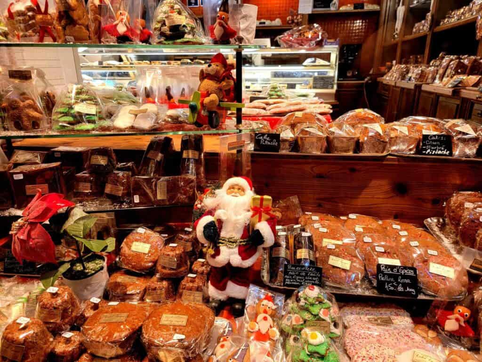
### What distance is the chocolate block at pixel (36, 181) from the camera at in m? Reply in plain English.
From the viewpoint of this photo, the chocolate block at pixel (36, 181) is 1.52 m away.

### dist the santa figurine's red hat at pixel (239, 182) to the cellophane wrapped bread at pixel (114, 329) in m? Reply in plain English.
distance from the santa figurine's red hat at pixel (239, 182) to the cellophane wrapped bread at pixel (114, 329) is roughly 0.58 m

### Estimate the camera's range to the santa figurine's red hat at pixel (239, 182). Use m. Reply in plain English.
The camera is separated from the santa figurine's red hat at pixel (239, 182) by 1.34 m.

